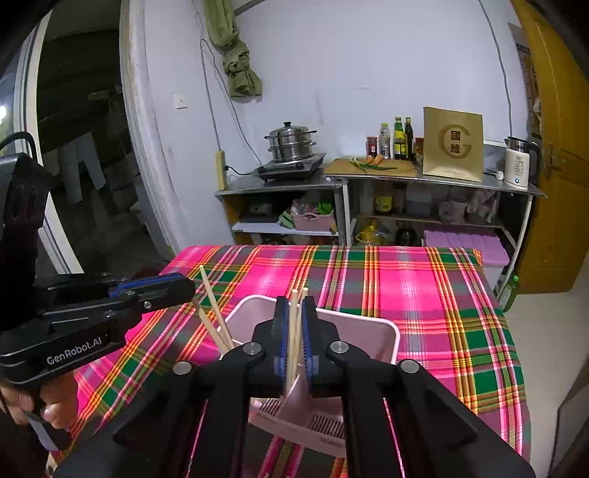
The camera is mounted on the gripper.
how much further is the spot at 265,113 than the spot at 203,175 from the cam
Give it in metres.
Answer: My estimate is 0.221m.
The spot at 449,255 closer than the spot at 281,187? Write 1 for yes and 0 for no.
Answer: 1
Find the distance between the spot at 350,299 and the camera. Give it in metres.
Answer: Maybe 0.378m.
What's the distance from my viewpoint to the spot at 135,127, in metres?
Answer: Somewhere near 0.835m.
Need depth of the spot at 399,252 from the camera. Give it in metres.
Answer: Somewhere near 0.463m.
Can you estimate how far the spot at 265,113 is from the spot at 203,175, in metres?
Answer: Around 0.657m, point to point.
